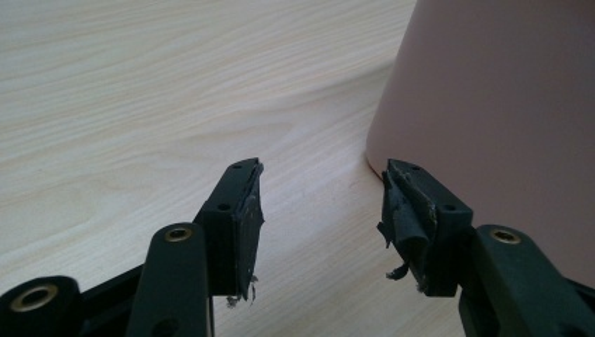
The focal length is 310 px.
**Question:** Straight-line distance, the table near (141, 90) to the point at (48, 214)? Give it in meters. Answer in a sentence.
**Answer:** That's roughly 0.099 m.

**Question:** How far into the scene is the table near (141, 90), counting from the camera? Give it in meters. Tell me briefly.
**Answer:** Maybe 0.213 m.

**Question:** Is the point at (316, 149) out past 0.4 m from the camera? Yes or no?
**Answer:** No

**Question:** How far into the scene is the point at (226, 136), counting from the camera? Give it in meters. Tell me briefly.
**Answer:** Maybe 0.195 m.

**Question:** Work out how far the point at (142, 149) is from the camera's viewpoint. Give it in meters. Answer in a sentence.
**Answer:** Its depth is about 0.183 m.

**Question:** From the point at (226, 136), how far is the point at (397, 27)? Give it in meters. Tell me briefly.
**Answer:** Close to 0.209 m.

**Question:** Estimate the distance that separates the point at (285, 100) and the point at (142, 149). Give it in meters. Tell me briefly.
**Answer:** Just about 0.100 m.

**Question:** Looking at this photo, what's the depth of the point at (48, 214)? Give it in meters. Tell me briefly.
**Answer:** About 0.155 m from the camera.

